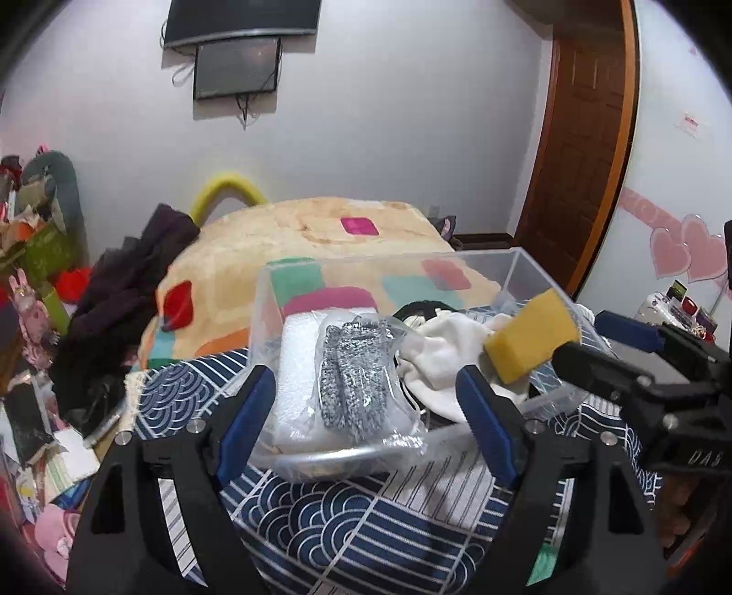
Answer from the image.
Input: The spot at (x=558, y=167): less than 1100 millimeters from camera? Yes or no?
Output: No
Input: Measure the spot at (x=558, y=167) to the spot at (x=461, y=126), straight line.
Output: Roughly 805 millimeters
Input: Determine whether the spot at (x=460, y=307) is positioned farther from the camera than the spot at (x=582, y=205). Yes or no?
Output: No
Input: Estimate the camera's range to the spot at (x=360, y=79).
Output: Roughly 1117 millimeters
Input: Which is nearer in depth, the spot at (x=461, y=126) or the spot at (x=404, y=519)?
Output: The spot at (x=404, y=519)
